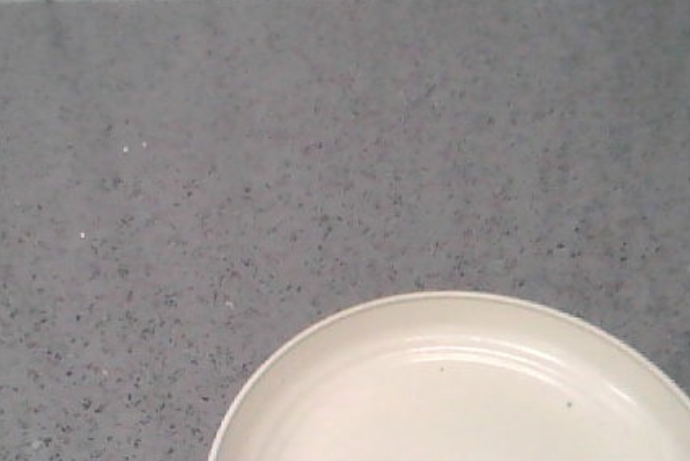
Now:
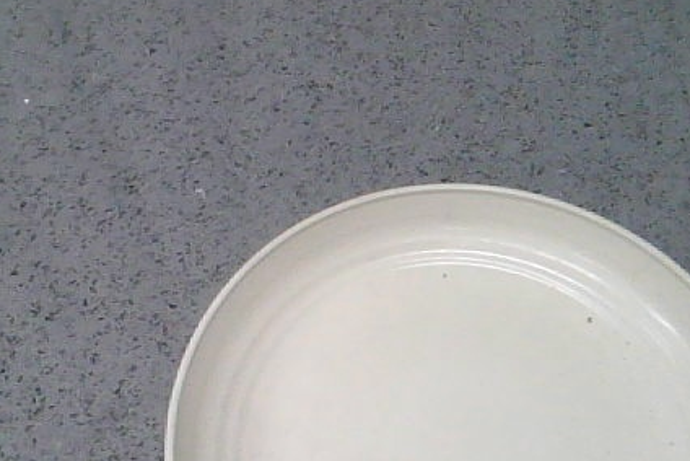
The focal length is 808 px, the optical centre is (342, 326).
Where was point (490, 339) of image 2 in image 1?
[483, 422]
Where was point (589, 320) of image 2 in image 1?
[570, 405]
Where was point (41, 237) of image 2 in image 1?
[93, 343]
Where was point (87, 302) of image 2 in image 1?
[131, 396]
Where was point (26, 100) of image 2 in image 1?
[82, 234]
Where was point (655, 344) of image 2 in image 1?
[626, 422]
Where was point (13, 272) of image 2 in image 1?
[68, 373]
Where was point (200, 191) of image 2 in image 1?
[230, 304]
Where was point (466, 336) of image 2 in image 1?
[462, 419]
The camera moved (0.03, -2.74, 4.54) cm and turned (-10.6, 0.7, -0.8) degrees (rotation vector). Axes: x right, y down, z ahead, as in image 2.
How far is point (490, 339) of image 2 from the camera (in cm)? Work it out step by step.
In image 1: (483, 422)
Lens distortion: small
Corrected for the turn = (483, 422) rotated by (10.6, -0.7, 0.8) degrees = (472, 274)
Shift in y = 274 − 339 = -65 px
Pixels from centre = 274 − 326 = -52 px
Depth = (focal length × move down − pixels from centre × move ahead) / shift = (808 × (-2.74) − (-52) × 4.54) / (-65) = (-2213.92 − (-236.08)) / (-65) = -1977.84 / (-65) = 30.4 cm
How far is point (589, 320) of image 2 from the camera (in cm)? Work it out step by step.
In image 1: (570, 405)
Lens distortion: small
Corrected for the turn = (570, 405) rotated by (10.6, -0.7, 0.8) degrees = (559, 258)
Shift in y = 258 − 320 = -62 px
Pixels from centre = 258 − 326 = -68 px
Depth = (focal length × move down − pixels from centre × move ahead) / shift = (808 × (-2.74) − (-68) × 4.54) / (-62) = (-2213.92 − (-308.72)) / (-62) = -1905.2 / (-62) = 30.7 cm
